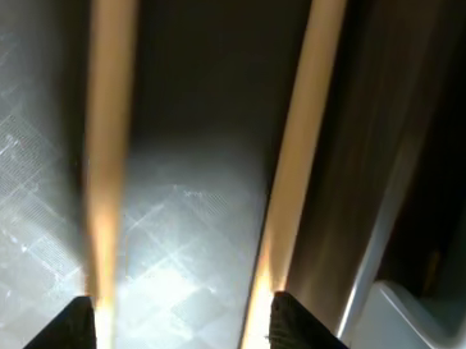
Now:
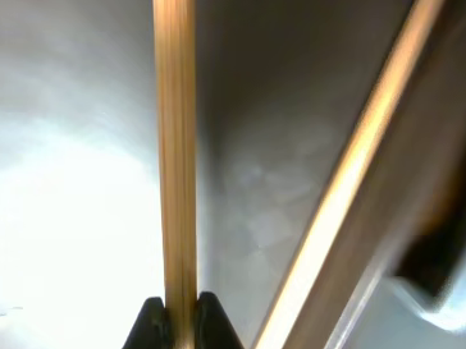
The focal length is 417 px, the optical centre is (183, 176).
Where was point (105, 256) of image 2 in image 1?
out of view
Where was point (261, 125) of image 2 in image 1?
[148, 123]
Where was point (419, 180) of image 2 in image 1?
[403, 152]
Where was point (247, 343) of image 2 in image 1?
on the gripper
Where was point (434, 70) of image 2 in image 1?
out of view
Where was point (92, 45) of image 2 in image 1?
out of view
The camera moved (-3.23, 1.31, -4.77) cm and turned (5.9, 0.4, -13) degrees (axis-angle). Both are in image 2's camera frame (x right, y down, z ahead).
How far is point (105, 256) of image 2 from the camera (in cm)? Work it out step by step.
Same point in image 1: out of view, so can't triangulate
Depth ≈ 15.5 cm
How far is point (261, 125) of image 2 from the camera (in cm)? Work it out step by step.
Same point in image 1: (148, 123)
Lens distortion: small
Corrected for the turn = (148, 123) rotated by (-5.9, -0.4, 13) degrees = (153, 159)
Shift in x = 153 − 261 = -108 px
Pixels from centre = 153 − 183 = -30 px
Depth = (focal length × move right − pixels from centre × move ahead) / shift = (417 × (-3.23) − (-30) × (-4.77)) / (-108) = (-1346.91 − 143.1) / (-108) = -1490.01 / (-108) = 13.8 cm
